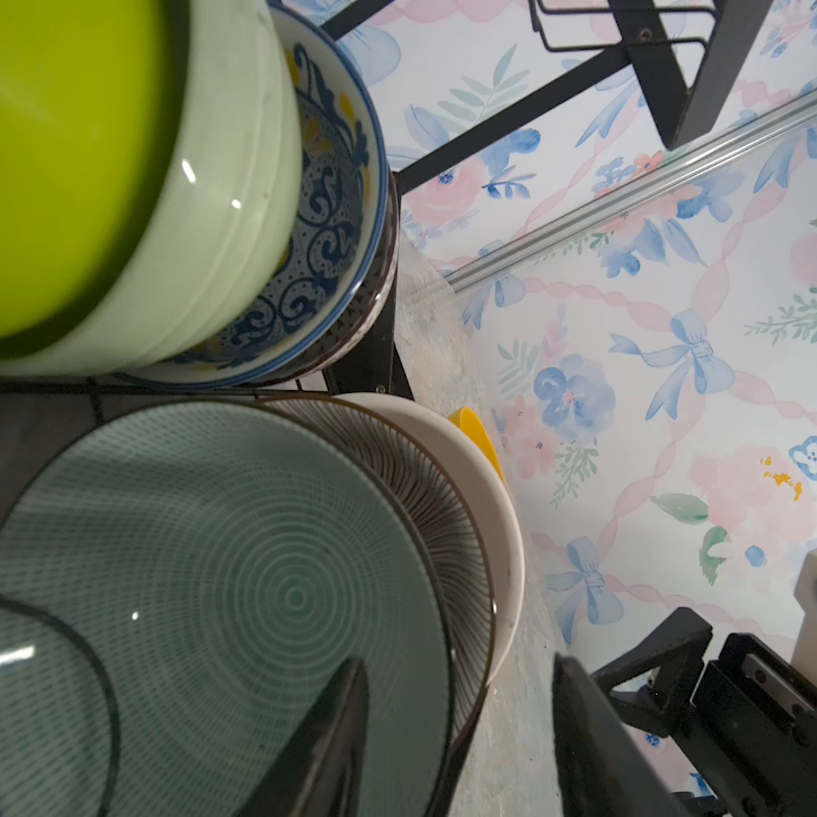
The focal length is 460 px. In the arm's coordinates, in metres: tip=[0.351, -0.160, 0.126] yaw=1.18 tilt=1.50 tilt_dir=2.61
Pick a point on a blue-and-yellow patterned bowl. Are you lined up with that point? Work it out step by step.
Blue-and-yellow patterned bowl: pixel (347, 137)
Going straight down, the gripper lands at: (444, 679)
Gap right in the picture ≈ -0.086 m
Gap up in the picture ≈ 0.119 m
Picture right, in the arm's axes = (cos(yaw), sin(yaw)) = (cos(1.18), sin(1.18)) = (0.381, 0.925)
Picture up, in the arm's axes = (-sin(yaw), cos(yaw)) = (-0.925, 0.381)
Move = gap right · picture right + gap up · picture up = -0.086 · (0.381, 0.925) + 0.119 · (-0.925, 0.381) = (-0.143, -0.034) m
New position = tip + move = (0.351, -0.160) + (-0.143, -0.034) = (0.208, -0.194) m
Distance to move = √((-0.143)² + (-0.034)²) = 0.147 m
Lined up (within 0.02 m)? 0.147 ≥ 0.02, so no
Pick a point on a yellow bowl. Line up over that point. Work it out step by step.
Yellow bowl: pixel (3, 126)
Going straight down, the gripper lands at: (444, 679)
Gap right in the picture ≈ -0.107 m
Gap up in the picture ≈ 0.021 m
Picture right, in the arm's axes = (cos(yaw), sin(yaw)) = (cos(1.18), sin(1.18)) = (0.381, 0.925)
Picture up, in the arm's axes = (-sin(yaw), cos(yaw)) = (-0.925, 0.381)
Move = gap right · picture right + gap up · picture up = -0.107 · (0.381, 0.925) + 0.021 · (-0.925, 0.381) = (-0.060, -0.091) m
New position = tip + move = (0.351, -0.160) + (-0.060, -0.091) = (0.291, -0.251) m
Distance to move = √((-0.060)² + (-0.091)²) = 0.109 m
Already lined up (within 0.02 m)? 0.109 ≥ 0.02, so no
